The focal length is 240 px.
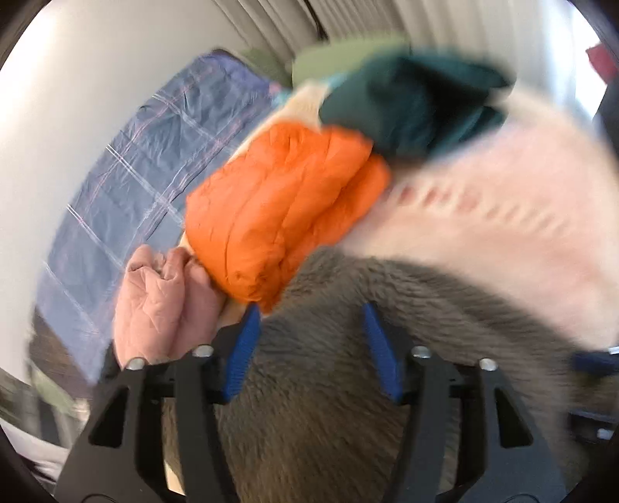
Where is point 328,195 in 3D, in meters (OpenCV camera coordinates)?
(0.019, -0.049, 0.228)

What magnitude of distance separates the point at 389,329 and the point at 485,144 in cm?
27.2

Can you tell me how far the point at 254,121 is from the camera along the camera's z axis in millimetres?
841

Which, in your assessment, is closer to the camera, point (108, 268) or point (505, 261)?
point (505, 261)

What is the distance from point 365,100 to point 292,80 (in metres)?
1.015

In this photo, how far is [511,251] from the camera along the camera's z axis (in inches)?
6.07

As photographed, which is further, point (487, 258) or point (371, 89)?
point (371, 89)

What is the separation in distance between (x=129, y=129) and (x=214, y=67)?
0.458m

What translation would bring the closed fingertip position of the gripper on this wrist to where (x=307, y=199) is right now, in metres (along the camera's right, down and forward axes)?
(-0.001, -0.078, 0.090)

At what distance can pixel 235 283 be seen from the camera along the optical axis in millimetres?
229

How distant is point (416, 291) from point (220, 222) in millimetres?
217

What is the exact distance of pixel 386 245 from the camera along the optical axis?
227 mm

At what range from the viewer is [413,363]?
0.222 feet

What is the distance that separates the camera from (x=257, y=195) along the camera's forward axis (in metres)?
0.229

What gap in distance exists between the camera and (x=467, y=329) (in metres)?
0.086

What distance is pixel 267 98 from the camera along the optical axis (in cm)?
85.0

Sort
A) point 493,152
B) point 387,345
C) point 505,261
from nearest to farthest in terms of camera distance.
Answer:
point 387,345
point 505,261
point 493,152

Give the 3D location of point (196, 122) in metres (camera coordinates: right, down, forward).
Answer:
(-0.443, -0.490, 0.783)

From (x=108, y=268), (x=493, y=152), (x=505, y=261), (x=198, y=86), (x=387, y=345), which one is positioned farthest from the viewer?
(x=198, y=86)

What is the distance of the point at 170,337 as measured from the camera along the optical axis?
0.769 ft

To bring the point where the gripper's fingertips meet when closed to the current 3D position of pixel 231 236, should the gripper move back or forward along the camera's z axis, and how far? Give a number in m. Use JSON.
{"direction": "forward", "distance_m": 0.098}

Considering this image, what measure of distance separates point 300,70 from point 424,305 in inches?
44.01

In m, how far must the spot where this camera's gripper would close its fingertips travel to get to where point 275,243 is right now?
0.099

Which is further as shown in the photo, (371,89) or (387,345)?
(371,89)

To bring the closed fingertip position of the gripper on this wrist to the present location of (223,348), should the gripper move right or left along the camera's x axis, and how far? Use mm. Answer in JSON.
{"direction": "left", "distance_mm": 30}

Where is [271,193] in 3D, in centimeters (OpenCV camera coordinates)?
(-3.5, -5.0, 22.1)

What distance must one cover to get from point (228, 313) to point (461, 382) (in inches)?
10.48
